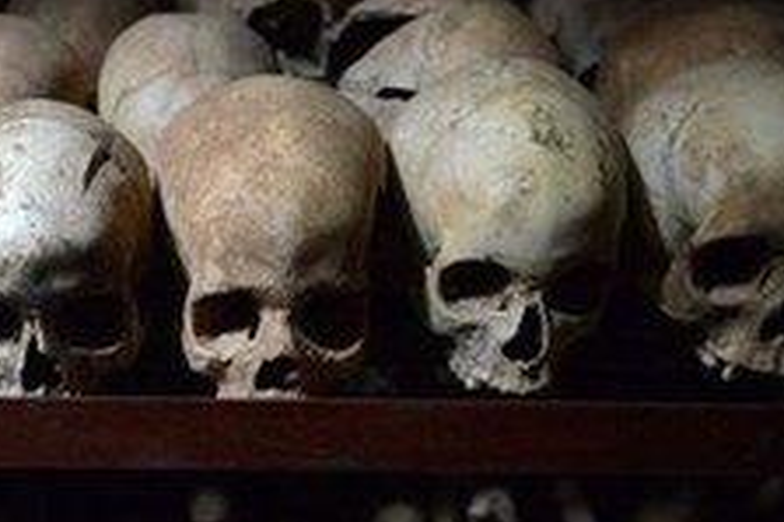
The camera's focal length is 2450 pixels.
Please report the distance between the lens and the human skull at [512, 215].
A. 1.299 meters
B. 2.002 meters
A.
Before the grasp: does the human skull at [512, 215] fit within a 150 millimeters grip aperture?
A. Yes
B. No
A.
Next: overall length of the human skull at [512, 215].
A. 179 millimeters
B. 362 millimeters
A.
